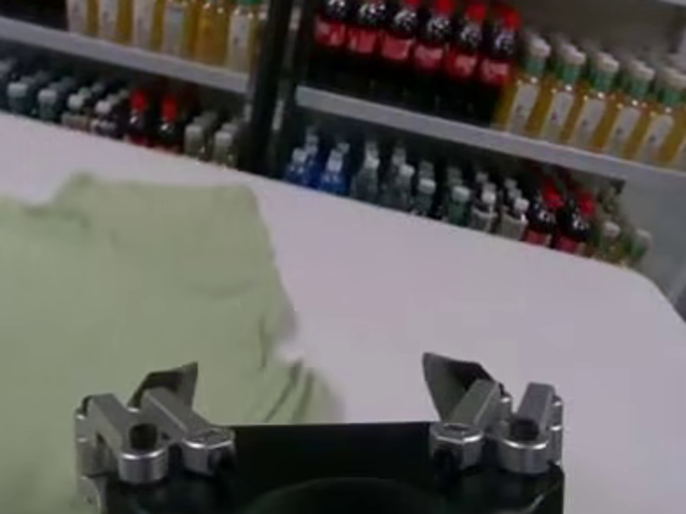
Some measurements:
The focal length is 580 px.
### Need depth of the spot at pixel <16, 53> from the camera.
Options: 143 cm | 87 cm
143 cm

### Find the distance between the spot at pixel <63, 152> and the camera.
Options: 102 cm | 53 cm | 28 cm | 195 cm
53 cm

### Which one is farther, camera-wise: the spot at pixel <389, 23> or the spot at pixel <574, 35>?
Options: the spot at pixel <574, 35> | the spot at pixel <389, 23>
the spot at pixel <574, 35>

